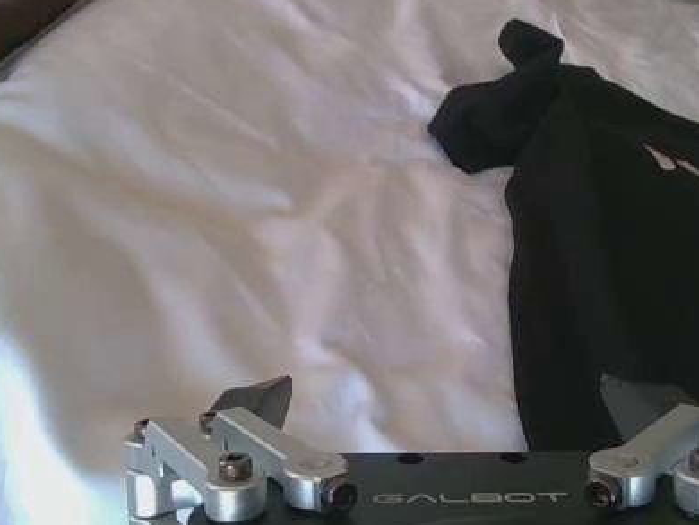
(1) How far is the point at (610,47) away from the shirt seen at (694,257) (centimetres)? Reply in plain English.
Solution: The distance is about 55.9 cm.
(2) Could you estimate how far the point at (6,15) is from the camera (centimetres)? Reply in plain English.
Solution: 39.7 cm, roughly.
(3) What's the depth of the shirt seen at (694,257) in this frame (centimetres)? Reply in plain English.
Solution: I'd say 45.5 cm.
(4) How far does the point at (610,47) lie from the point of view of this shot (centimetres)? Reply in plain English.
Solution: Around 91.9 cm.
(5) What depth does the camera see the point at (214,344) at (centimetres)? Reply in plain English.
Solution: Approximately 28.8 cm.
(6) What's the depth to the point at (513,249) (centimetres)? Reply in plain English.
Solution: About 43.7 cm from the camera.
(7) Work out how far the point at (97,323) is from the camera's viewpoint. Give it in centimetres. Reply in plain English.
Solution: About 26.2 cm.
